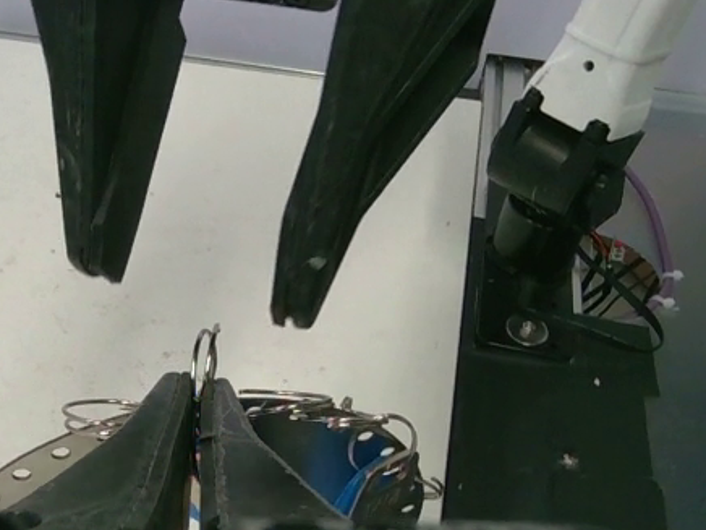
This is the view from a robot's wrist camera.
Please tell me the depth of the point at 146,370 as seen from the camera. 48.8cm or so.
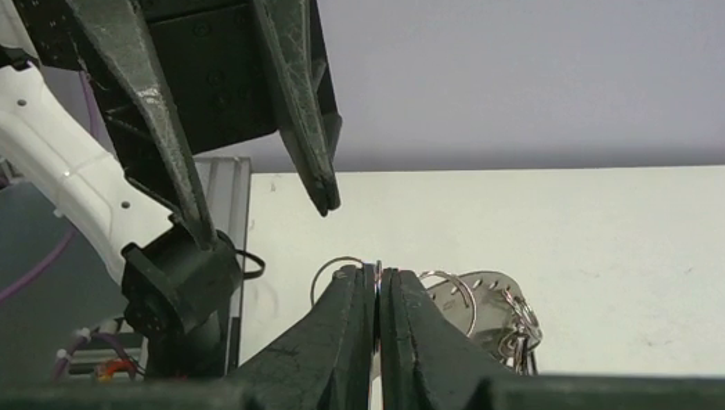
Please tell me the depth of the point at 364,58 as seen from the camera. 70.0cm or so.
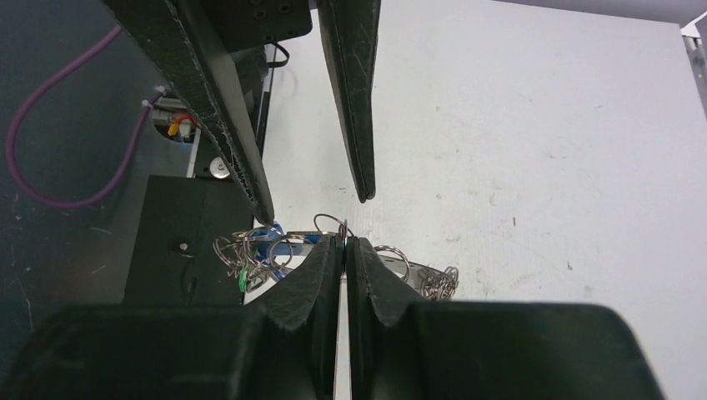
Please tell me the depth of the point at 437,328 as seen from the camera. 3.5cm or so.
